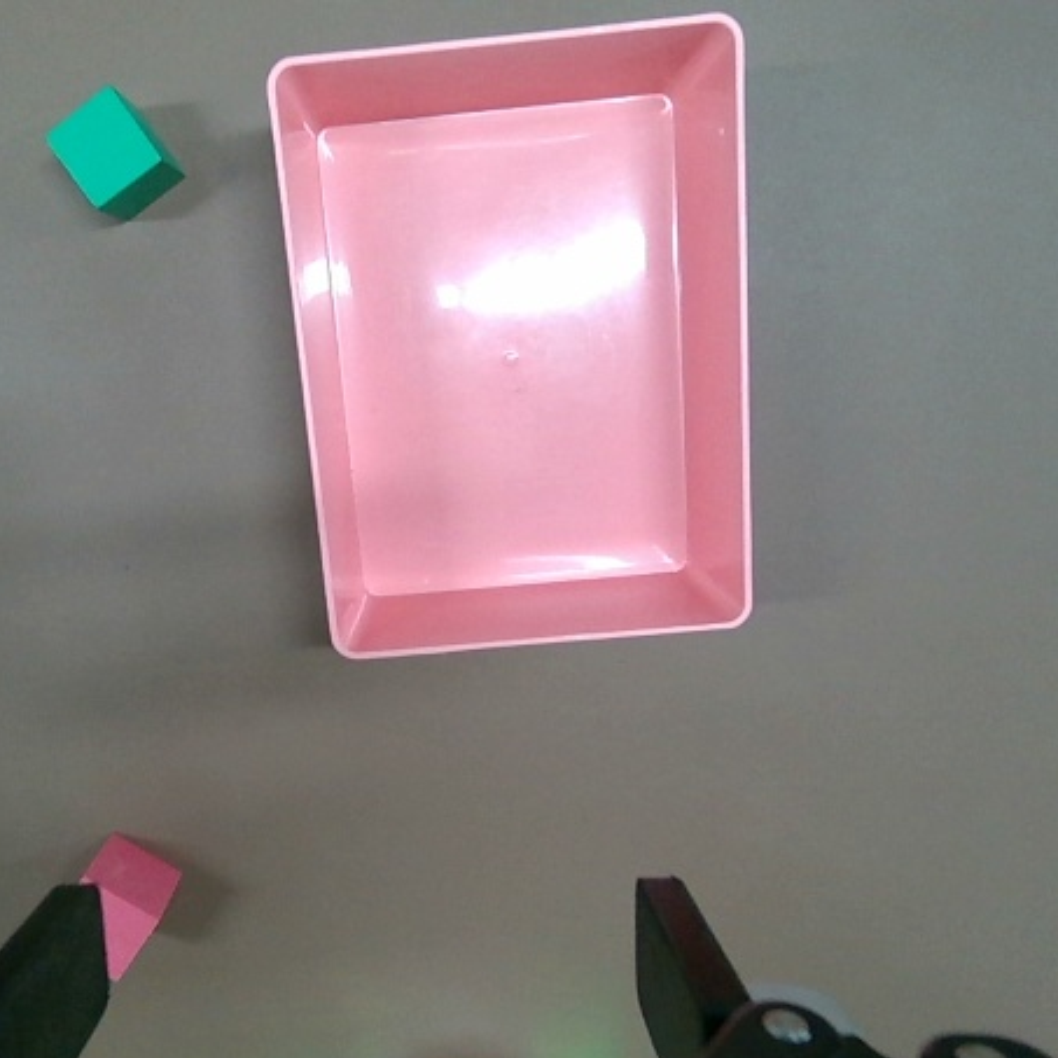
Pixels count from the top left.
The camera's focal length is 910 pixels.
Operator: In image coordinates, must the pink cube at 136,881 move up or down to reach the pink tray at 514,211?
Robot: up
Operator: Keeping the camera still, which direction would the pink cube at 136,881 have to move to be centred left-to-right in the image? Answer left or right.
Robot: right
Operator: The green cube at 106,145 is the target. Which way does the pink tray at 514,211 have to move in the image to reach it, right or left?
Robot: left
Operator: Given the green cube at 106,145, is the pink cube at 136,881 down or up from it in the picture?
Robot: down
Operator: Does the green cube at 106,145 span more than 0.1 metres in width? Yes or no?
Robot: no
